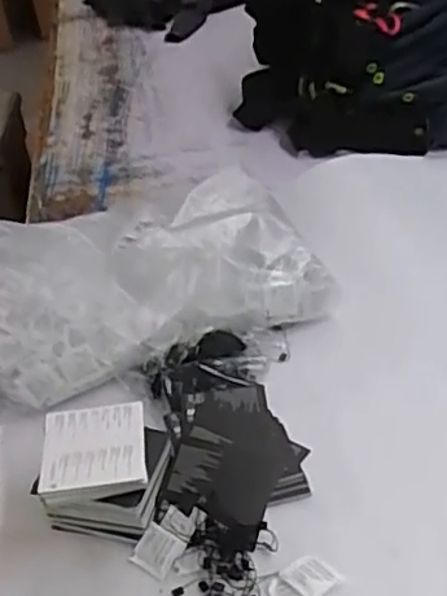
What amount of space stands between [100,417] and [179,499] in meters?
0.109

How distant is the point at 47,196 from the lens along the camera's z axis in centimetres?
129.1

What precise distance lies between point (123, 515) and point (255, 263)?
361 millimetres

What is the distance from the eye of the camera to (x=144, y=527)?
0.661m

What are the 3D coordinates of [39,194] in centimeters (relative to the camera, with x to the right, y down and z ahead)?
(-31.9, -17.5, 130.6)

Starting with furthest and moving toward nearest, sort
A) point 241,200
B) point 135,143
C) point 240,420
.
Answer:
1. point 135,143
2. point 241,200
3. point 240,420

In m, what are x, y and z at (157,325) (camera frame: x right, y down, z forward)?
(-0.075, 0.033, 0.839)

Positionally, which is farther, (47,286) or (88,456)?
(47,286)

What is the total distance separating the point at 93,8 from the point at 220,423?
1788mm

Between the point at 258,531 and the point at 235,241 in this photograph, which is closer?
the point at 258,531

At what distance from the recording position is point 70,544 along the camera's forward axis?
2.224 ft

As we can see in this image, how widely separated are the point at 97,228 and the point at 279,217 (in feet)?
0.826

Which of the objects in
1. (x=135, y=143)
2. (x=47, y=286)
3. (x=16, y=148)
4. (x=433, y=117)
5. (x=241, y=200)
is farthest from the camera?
(x=16, y=148)

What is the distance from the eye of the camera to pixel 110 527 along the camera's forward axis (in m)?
0.669

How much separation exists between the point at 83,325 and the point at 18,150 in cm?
160.4

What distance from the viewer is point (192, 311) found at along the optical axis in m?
0.865

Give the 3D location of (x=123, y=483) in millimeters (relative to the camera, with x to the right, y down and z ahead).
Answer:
(-87, 162, 629)

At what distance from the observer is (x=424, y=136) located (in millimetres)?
1273

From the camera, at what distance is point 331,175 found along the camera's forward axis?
126.7 centimetres

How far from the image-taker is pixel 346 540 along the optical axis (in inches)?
25.42

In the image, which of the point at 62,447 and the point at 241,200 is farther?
the point at 241,200

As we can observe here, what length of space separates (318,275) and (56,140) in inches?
30.12

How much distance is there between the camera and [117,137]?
57.47 inches
